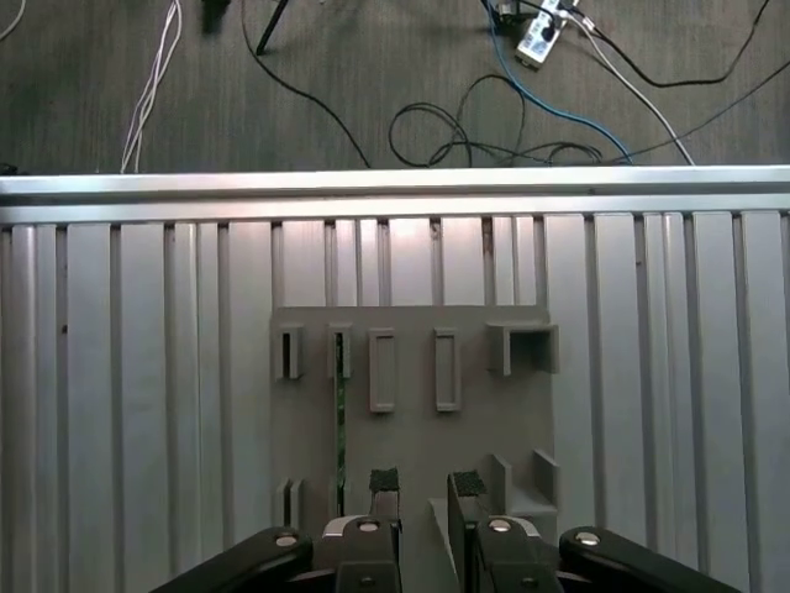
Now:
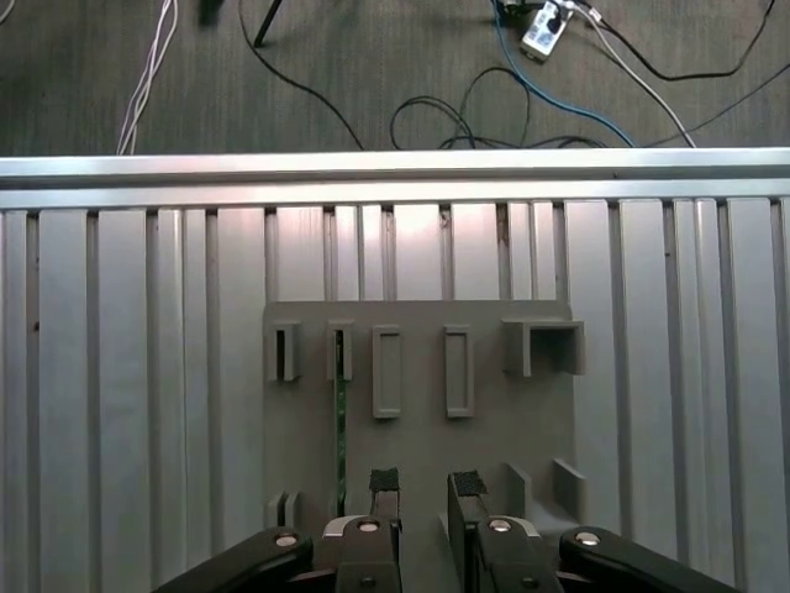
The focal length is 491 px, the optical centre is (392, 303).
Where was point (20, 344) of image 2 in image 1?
[50, 345]
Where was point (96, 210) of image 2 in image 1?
[119, 224]
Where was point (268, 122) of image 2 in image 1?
[270, 128]
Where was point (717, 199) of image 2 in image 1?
[684, 213]
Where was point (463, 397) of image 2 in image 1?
[451, 393]
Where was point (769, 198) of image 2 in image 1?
[731, 212]
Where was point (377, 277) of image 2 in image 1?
[373, 284]
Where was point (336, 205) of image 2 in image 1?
[336, 219]
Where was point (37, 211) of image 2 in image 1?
[65, 225]
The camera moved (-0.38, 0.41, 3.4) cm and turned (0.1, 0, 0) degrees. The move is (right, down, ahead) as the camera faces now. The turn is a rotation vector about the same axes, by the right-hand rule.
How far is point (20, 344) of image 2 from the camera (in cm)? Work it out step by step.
Match in image 1: (50, 345)
Lens distortion: small
Corrected for the turn = (50, 345) rotated by (-0.1, 0, 0) degrees = (50, 346)
Disparity in x = 50 - 20 = 30 px
Pixels from centre = 50 - 392 = -342 px
Depth = (focal length * move right - pixels from centre * move ahead) / disparity = (491 * (-0.38) - (-342) * 3.4) / 30 = (-186.58 - (-1162.8)) / 30 = 976.22 / 30 = 32.5 cm
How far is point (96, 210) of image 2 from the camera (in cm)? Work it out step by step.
Match in image 1: (119, 224)
Lens distortion: small
Corrected for the turn = (119, 224) rotated by (-0.1, 0, 0) degrees = (119, 225)
Disparity in x = 119 - 96 = 23 px
Pixels from centre = 119 - 392 = -273 px
Depth = (focal length * move right - pixels from centre * move ahead) / disparity = (491 * (-0.38) - (-273) * 3.4) / 23 = (-186.58 - (-928.2)) / 23 = 741.62 / 23 = 32.2 cm
